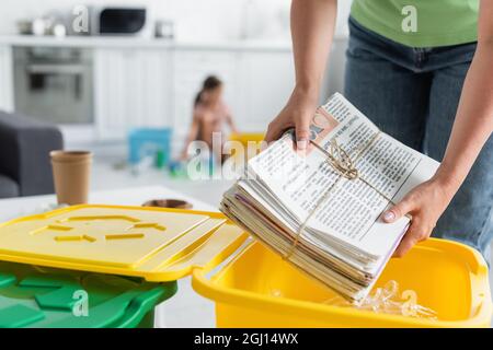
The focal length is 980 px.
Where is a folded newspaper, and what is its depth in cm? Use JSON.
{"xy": [330, 197], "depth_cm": 135.3}
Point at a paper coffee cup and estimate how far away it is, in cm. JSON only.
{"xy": [71, 175], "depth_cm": 203.7}
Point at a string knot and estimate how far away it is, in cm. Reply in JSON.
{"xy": [342, 161], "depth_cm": 141.8}
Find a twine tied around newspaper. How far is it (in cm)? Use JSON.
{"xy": [342, 172], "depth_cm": 140.0}
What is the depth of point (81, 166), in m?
2.043
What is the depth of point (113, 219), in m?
1.537
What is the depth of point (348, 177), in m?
1.400
